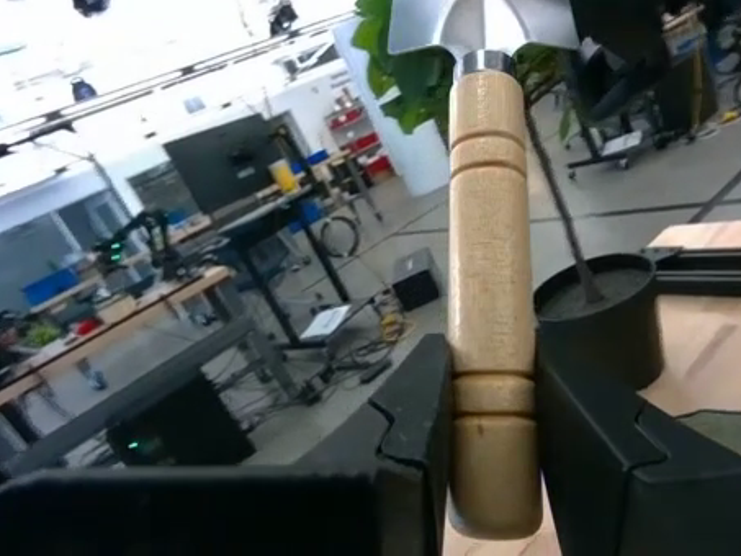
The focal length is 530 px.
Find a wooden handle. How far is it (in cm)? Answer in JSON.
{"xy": [498, 514], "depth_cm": 8.7}
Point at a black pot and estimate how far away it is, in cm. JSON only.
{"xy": [604, 334], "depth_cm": 44.8}
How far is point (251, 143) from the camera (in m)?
2.93
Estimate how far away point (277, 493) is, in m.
0.04
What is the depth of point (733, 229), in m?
0.67
